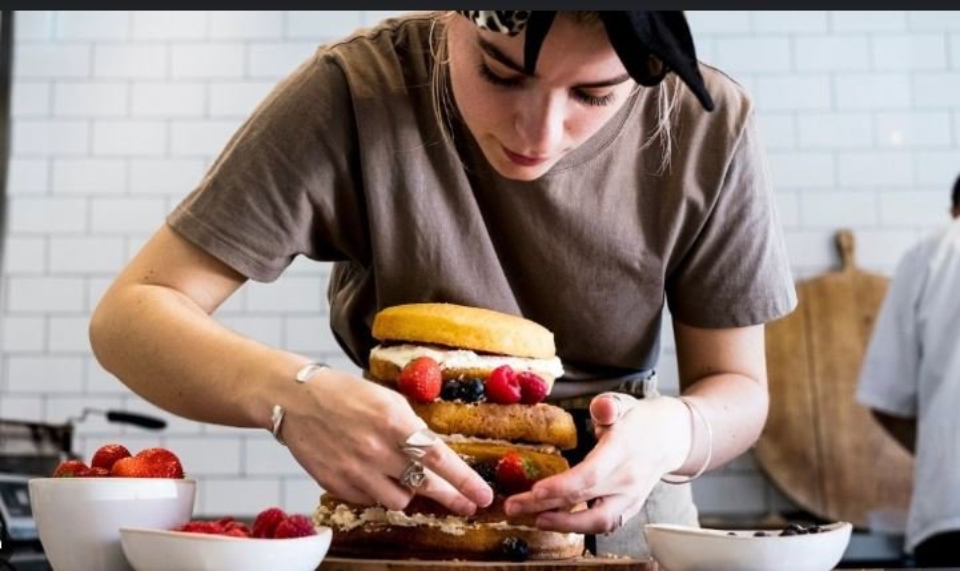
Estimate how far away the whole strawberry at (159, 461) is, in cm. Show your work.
Edges: (136, 458), (180, 460)
True size ≈ 4.1 cm
Apparent size = √((180 − 136)² + (460 − 458)²) = 44 px
Focal length ≈ 1130 px
Distance = focal length × true size ÷ apparent size = 1130 × 4.1 ÷ 44 = 105.3 cm
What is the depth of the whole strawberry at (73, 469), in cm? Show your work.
Edges: (54, 469), (89, 469)
True size ≈ 3.2 cm
Apparent size = 89 − 54 = 35 px
Distance = focal length × true size ÷ apparent size = 1130 × 3.2 ÷ 35 = 103.3 cm
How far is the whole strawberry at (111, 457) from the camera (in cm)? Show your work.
Edges: (92, 467), (123, 445)
True size ≈ 3.7 cm
Apparent size = √((123 − 92)² + (467 − 445)²) = 38 px
Distance = focal length × true size ÷ apparent size = 1130 × 3.7 ÷ 38 = 110.0 cm
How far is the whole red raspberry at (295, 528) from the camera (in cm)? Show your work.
Edges: (273, 532), (316, 528)
True size ≈ 3.6 cm
Apparent size = √((316 − 273)² + (532 − 528)²) = 43 px
Distance = focal length × true size ÷ apparent size = 1130 × 3.6 ÷ 43 = 94.6 cm
